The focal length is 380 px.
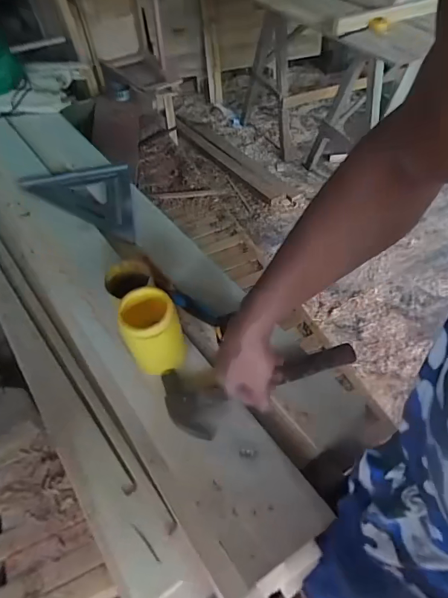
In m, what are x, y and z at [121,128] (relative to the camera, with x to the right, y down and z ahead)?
(-0.480, -0.798, 1.786)

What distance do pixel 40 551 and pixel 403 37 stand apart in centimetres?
180.6

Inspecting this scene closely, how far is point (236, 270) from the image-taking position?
1.210 metres

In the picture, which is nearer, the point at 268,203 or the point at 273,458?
the point at 273,458

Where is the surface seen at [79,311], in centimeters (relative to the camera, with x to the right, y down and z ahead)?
(-30.1, 2.6, 79.2)

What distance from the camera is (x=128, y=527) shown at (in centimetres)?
67.8

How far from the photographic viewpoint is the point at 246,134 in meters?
2.451

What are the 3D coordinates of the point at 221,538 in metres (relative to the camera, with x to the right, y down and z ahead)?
(-0.003, 0.336, 0.535)

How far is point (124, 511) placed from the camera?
688mm

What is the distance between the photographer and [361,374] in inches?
56.26

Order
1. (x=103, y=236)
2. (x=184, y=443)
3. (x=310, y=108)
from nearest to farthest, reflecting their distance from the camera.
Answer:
(x=184, y=443), (x=103, y=236), (x=310, y=108)

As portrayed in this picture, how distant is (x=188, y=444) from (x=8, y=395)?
0.516 metres

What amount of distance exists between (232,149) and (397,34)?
3.850 feet

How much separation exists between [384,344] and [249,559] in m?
1.177

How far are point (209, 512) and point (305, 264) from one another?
38.9 centimetres

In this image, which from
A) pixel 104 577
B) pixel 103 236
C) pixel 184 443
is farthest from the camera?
pixel 103 236

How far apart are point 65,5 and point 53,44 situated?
20.0 centimetres

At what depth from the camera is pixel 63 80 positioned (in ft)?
4.503

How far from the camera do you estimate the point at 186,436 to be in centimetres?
61.7

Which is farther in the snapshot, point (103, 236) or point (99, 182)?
point (99, 182)

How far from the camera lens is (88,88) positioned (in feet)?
5.935

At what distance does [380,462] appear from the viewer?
411mm

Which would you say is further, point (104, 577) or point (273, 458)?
point (104, 577)
